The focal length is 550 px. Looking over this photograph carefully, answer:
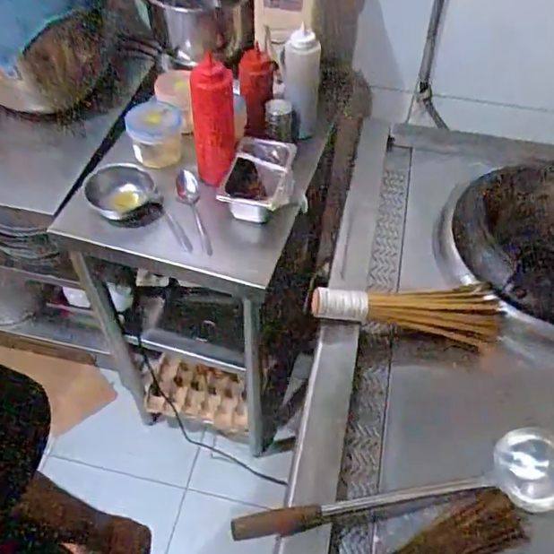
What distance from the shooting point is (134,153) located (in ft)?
3.470

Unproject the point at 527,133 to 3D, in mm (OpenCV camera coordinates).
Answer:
(650, -373, 1427)

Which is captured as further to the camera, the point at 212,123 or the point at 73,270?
the point at 73,270

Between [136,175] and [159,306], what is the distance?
17.89 inches

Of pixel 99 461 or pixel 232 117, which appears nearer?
pixel 232 117

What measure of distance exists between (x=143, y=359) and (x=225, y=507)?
474mm

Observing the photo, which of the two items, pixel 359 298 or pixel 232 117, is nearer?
pixel 359 298

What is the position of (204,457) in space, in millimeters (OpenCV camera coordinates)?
(-206, 516, 1572)

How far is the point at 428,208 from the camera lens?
114.9 cm

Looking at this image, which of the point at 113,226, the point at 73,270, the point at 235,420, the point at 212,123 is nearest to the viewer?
the point at 113,226

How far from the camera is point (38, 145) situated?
3.878 feet

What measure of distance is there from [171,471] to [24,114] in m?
1.014

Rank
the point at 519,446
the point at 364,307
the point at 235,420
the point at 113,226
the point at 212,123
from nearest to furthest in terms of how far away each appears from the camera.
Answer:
1. the point at 519,446
2. the point at 364,307
3. the point at 113,226
4. the point at 212,123
5. the point at 235,420

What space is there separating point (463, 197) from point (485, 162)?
151 mm

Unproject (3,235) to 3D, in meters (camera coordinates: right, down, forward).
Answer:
(-0.616, -0.094, 1.236)

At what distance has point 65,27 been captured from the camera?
115.0 centimetres

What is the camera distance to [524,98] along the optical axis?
53.57 inches

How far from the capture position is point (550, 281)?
0.993 meters

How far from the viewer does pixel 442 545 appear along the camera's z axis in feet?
2.432

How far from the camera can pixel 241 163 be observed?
1034mm

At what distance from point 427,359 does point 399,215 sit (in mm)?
338

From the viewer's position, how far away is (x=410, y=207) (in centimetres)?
116.5

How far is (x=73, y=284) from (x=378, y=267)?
744mm
